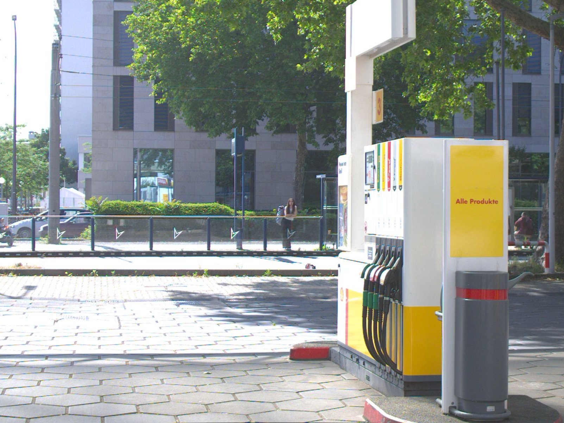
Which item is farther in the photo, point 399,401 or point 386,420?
point 399,401

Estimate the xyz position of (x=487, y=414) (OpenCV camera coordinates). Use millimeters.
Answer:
(1263, 1236, 7438)

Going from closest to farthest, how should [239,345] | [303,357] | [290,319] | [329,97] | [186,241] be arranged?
[303,357] < [239,345] < [290,319] < [186,241] < [329,97]

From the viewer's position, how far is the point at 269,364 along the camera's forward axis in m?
11.3

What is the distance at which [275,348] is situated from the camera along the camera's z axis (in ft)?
41.9

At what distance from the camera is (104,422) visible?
821 centimetres

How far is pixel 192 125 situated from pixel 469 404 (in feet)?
219

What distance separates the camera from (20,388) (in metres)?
9.64

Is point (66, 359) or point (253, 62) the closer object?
point (66, 359)

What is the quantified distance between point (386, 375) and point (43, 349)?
4354mm

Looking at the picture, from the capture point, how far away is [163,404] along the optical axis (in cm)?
897

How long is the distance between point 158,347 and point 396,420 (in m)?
5.39

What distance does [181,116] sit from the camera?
7401 cm

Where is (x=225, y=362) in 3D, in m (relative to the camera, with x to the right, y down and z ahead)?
(-0.54, 1.42, 11.44)

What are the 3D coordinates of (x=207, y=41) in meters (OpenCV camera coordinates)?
(-3.72, -8.45, 60.20)

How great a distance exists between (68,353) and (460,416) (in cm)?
541

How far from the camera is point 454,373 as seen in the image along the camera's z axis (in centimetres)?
786

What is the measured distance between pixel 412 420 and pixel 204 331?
701cm

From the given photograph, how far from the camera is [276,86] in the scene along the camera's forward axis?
58.0m

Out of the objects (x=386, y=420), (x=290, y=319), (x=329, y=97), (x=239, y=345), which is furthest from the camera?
(x=329, y=97)

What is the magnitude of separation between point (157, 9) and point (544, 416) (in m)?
56.3

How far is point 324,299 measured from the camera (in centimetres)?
2003

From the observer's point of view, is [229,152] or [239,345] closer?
[239,345]
